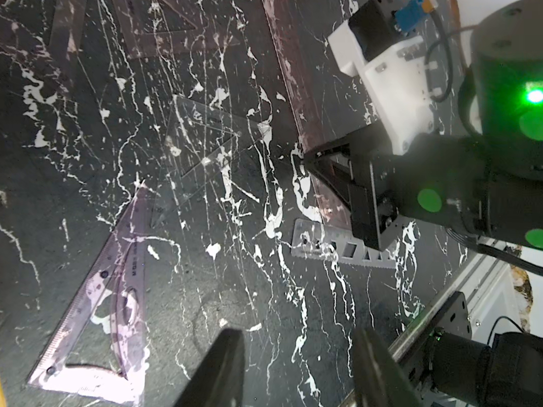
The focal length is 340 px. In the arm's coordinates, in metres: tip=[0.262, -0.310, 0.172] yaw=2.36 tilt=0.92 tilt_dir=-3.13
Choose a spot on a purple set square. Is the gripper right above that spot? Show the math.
Purple set square: pixel (101, 308)
Spot straight below the gripper: (128, 267)
Offset right in the image ~ -0.014 m
Offset up in the image ~ -0.020 m
Image right, in the arm's axes = (cos(yaw), sin(yaw)) = (cos(2.36), sin(2.36)) = (-0.710, 0.704)
Image up, in the arm's axes = (-sin(yaw), cos(yaw)) = (-0.704, -0.710)
Move = offset right * image right + offset up * image up = -0.014 * (-0.710, 0.704) + (-0.020) * (-0.704, -0.710) = (0.024, 0.004) m
Target = tip + move = (0.262, -0.310) + (0.024, 0.004) = (0.286, -0.306) m
Length of the move = sqrt(0.024**2 + 0.004**2) = 0.024 m
Lined up (within 0.02 m)? 0.024 >= 0.02, so no
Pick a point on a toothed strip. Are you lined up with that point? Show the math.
Toothed strip: pixel (332, 247)
Spot straight below the gripper: (128, 267)
Offset right in the image ~ 0.184 m
Offset up in the image ~ -0.004 m
Image right, in the arm's axes = (cos(yaw), sin(yaw)) = (cos(2.36), sin(2.36)) = (-0.710, 0.704)
Image up, in the arm's axes = (-sin(yaw), cos(yaw)) = (-0.704, -0.710)
Move = offset right * image right + offset up * image up = 0.184 * (-0.710, 0.704) + (-0.004) * (-0.704, -0.710) = (-0.128, 0.132) m
Target = tip + move = (0.262, -0.310) + (-0.128, 0.132) = (0.134, -0.178) m
Length of the move = sqrt((-0.128)**2 + 0.132**2) = 0.184 m
Lined up (within 0.02 m)? 0.184 >= 0.02, so no
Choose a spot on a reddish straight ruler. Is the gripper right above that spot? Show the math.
Reddish straight ruler: pixel (290, 57)
Spot straight below the gripper: (128, 267)
Offset right in the image ~ 0.130 m
Offset up in the image ~ 0.163 m
Image right, in the arm's axes = (cos(yaw), sin(yaw)) = (cos(2.36), sin(2.36)) = (-0.710, 0.704)
Image up, in the arm's axes = (-sin(yaw), cos(yaw)) = (-0.704, -0.710)
Move = offset right * image right + offset up * image up = 0.130 * (-0.710, 0.704) + 0.163 * (-0.704, -0.710) = (-0.207, -0.024) m
Target = tip + move = (0.262, -0.310) + (-0.207, -0.024) = (0.055, -0.334) m
Length of the move = sqrt((-0.207)**2 + (-0.024)**2) = 0.208 m
Lined up (within 0.02 m)? 0.208 >= 0.02, so no
